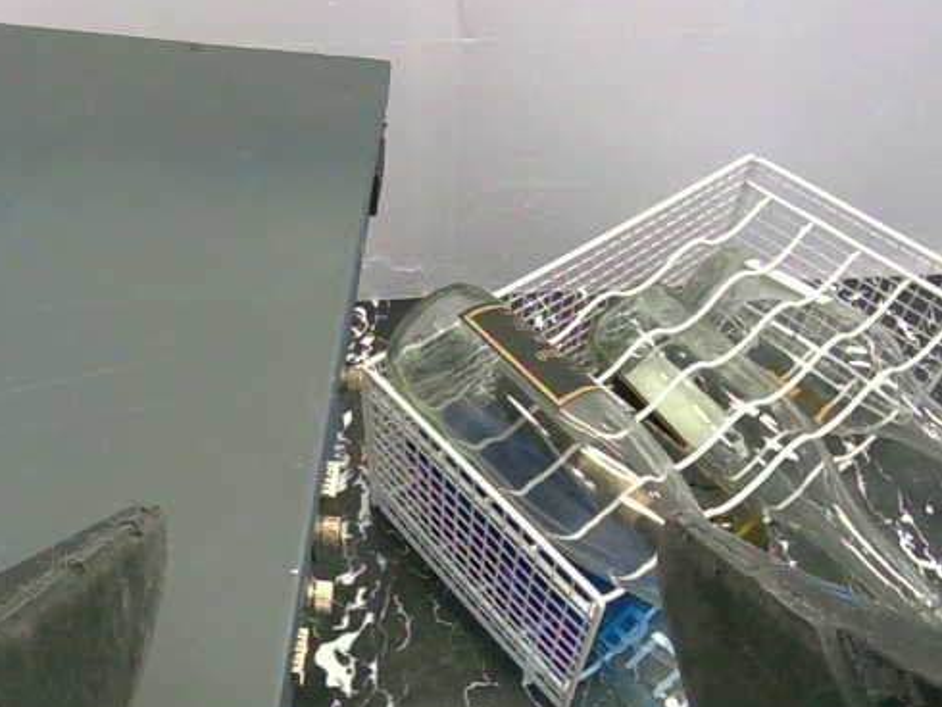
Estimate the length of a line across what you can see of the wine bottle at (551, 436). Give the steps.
True span ≈ 7.8 cm
Edges: (499, 491), (600, 386)
Apparent span = √((600 - 499)² + (491 - 386)²) = 146 px
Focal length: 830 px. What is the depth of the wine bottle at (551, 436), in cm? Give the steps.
Depth = focal length × true span / apparent span = 830 × 7.8 / 146 = 44.3 cm
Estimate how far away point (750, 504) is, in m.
0.535
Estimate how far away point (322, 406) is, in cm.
27.3
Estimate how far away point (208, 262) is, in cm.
31.3
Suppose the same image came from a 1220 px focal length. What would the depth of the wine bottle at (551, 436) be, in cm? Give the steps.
Depth = focal length × true span / apparent span = 1220 × 7.8 / 146 = 65.2 cm
